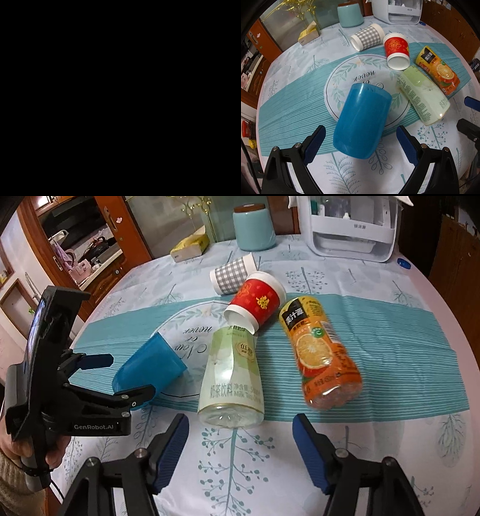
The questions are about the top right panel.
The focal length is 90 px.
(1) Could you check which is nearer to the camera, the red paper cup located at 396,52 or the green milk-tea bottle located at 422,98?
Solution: The green milk-tea bottle, it seems.
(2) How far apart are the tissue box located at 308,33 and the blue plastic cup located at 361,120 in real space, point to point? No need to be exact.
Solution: Estimated: 46 cm.
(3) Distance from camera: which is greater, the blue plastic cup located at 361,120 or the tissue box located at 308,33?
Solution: The tissue box.
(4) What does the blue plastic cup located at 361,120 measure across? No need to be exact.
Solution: 7 cm or so.
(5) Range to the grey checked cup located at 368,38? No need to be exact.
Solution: About 20 cm.
